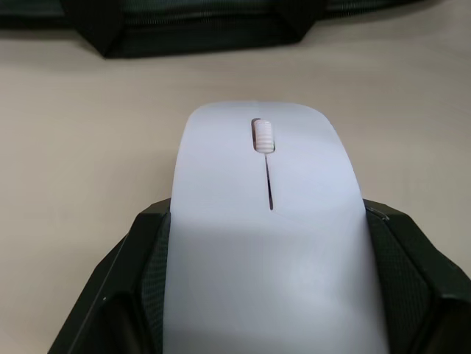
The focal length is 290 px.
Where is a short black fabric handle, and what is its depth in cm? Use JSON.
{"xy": [98, 20], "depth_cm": 17.4}
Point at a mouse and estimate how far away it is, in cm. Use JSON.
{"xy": [272, 274], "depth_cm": 7.1}
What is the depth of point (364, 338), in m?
0.069
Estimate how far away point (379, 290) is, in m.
0.073
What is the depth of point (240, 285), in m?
0.070
